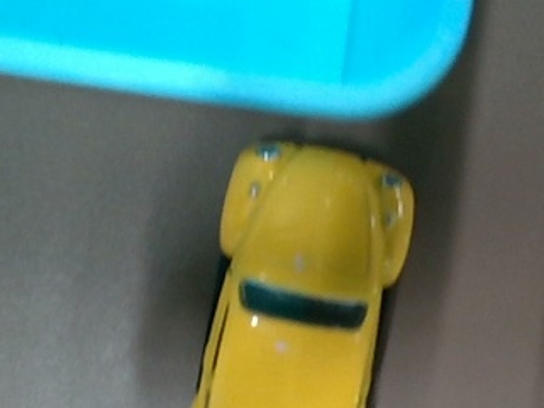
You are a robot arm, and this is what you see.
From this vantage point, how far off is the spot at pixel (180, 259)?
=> Estimated at 17.8cm.
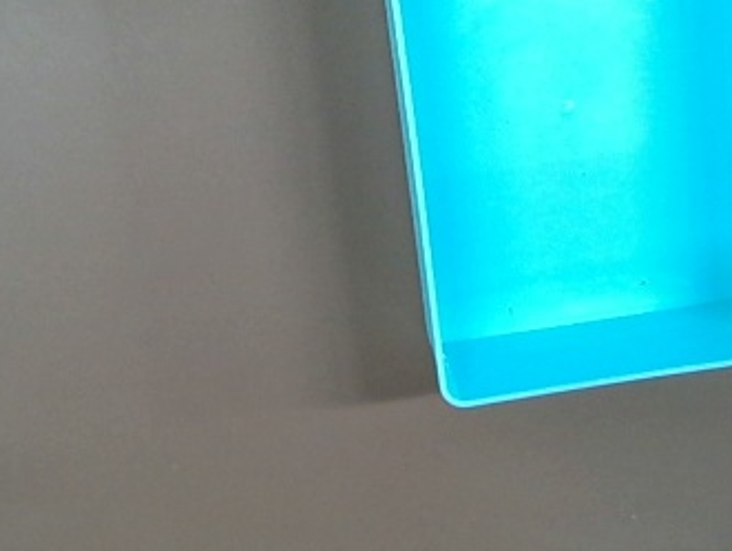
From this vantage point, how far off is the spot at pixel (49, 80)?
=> Estimated at 55.3cm.
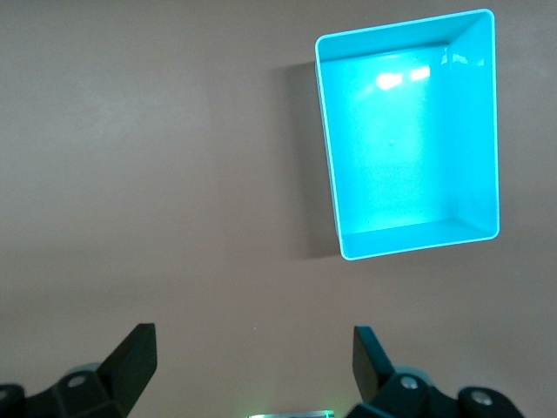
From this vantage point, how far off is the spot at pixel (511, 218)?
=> Estimated at 60.0cm.
